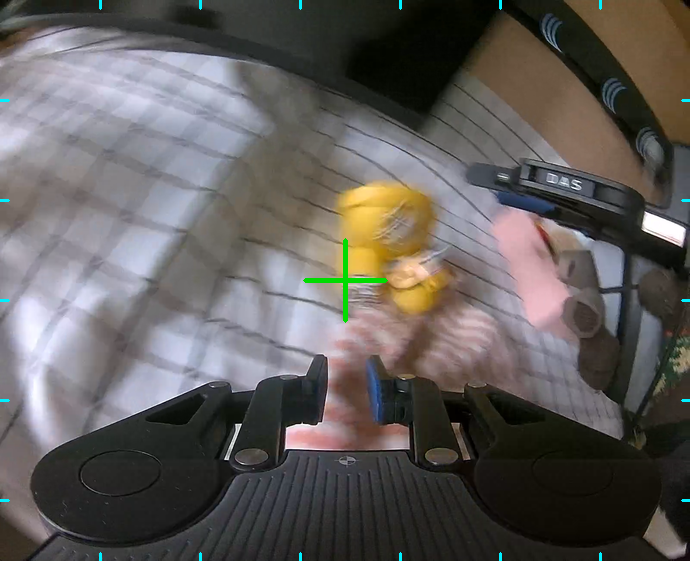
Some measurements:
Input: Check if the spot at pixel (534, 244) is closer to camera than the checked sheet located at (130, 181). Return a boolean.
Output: False
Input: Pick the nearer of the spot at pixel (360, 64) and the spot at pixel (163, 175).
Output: The spot at pixel (163, 175).
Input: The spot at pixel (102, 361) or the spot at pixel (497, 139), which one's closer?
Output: The spot at pixel (102, 361).
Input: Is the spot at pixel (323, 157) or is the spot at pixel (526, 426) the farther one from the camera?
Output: The spot at pixel (323, 157).
